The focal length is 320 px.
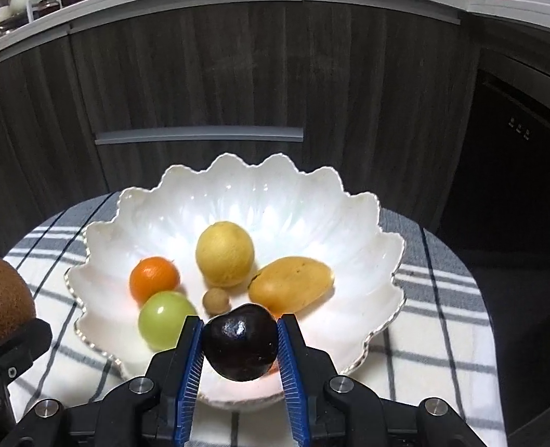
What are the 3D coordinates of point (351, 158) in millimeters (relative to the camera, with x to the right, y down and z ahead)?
(195, -164, 788)

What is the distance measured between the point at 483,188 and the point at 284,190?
508mm

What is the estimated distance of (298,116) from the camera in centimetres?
73.8

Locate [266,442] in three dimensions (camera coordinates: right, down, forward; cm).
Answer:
(-0.2, 15.5, 19.0)

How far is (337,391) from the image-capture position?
7.1 centimetres

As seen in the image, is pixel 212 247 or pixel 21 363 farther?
pixel 212 247

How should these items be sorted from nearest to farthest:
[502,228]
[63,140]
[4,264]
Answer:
[4,264] < [502,228] < [63,140]

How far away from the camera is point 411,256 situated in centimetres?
33.9

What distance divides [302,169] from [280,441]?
0.695 meters

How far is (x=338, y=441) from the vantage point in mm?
60

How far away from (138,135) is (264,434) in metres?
0.804

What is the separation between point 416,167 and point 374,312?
2.153 feet

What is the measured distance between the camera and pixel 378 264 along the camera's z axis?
26.5 centimetres

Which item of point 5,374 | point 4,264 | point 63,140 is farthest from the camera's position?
point 63,140

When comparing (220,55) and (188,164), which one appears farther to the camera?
(188,164)

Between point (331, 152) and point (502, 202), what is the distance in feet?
1.425

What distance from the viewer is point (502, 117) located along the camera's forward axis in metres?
0.489

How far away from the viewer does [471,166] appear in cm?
64.3

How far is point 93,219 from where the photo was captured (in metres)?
0.394

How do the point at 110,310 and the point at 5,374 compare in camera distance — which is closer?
the point at 5,374

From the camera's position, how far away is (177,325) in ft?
0.713

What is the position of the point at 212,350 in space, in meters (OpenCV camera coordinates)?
(-0.021, 0.044, 0.105)

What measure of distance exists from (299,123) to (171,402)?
744mm
